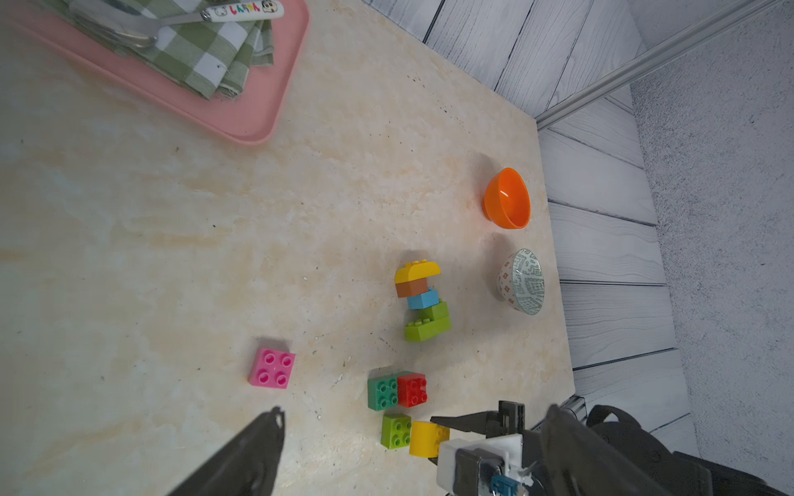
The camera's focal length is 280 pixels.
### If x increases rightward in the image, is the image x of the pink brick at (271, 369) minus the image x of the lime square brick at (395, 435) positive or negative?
negative

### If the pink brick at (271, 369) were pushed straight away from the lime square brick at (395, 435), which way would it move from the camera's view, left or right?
left

